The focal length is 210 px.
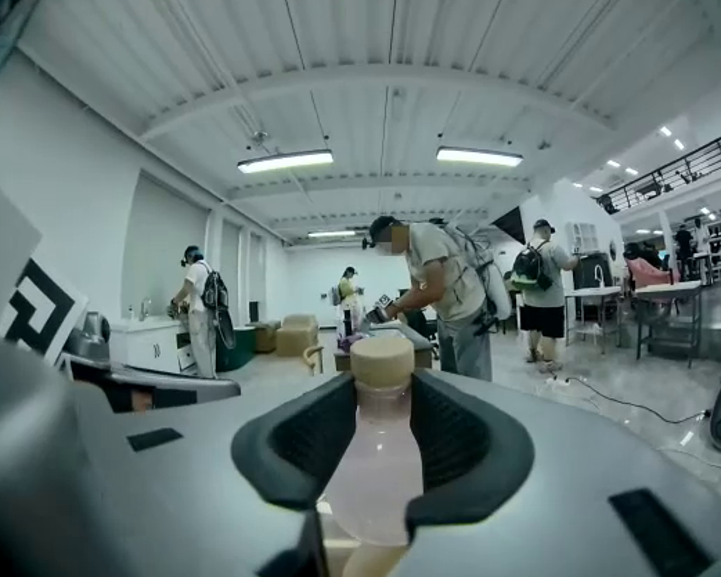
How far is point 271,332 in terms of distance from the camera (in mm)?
3763

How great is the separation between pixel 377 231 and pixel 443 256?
0.407 meters

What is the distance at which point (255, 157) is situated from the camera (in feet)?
7.902

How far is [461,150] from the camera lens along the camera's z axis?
1.914 metres

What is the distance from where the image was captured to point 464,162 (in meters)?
2.551

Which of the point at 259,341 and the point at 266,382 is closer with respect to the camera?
the point at 266,382

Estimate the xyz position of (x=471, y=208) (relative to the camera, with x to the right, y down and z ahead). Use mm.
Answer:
(2609, -1890, 4284)

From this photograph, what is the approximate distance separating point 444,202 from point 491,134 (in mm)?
2145

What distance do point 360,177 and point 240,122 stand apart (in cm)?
188.7

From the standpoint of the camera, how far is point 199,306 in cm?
185.1

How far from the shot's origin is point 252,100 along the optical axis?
4.305 ft

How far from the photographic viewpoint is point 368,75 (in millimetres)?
1173

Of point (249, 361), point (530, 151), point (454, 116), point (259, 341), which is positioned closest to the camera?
point (454, 116)

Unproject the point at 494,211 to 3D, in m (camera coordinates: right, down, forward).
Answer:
(2.984, -1.706, 3.877)

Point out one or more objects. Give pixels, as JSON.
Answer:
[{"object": "small container", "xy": [372, 450]}]

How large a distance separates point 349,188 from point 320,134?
106.3cm

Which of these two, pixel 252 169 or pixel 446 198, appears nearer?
pixel 252 169

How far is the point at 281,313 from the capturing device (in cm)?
536.9
